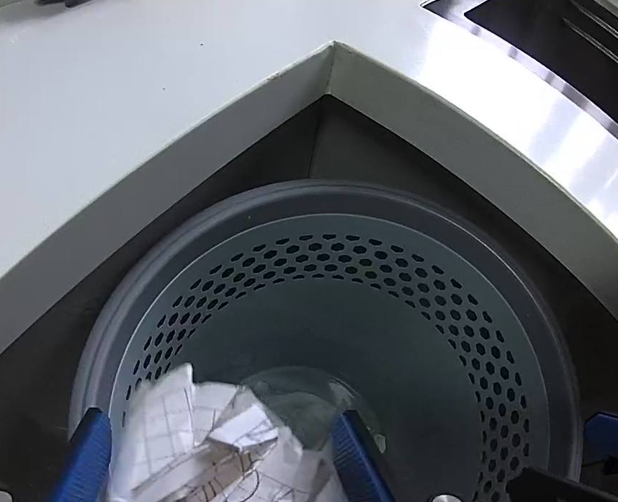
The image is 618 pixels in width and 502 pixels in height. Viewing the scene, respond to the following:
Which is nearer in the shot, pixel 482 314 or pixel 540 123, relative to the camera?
pixel 540 123

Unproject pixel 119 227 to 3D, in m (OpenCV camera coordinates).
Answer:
(-0.076, -0.011, 0.166)

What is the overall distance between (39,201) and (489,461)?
0.983 feet

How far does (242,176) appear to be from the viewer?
237 millimetres

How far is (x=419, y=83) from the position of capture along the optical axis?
0.680ft

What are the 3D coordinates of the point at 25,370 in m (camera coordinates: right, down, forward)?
(-0.137, 0.057, 0.178)

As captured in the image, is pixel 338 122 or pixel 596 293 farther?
pixel 338 122

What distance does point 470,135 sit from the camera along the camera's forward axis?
0.205 metres

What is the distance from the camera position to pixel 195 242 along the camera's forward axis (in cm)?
21.7

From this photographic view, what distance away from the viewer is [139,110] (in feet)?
0.561

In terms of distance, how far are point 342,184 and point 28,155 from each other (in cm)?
16.0

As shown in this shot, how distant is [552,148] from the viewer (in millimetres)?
200

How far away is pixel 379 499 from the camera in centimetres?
8.0

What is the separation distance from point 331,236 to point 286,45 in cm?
11.7

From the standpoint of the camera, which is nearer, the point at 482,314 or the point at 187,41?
the point at 187,41

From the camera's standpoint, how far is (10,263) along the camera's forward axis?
0.413ft

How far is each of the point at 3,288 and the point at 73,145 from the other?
0.065 m
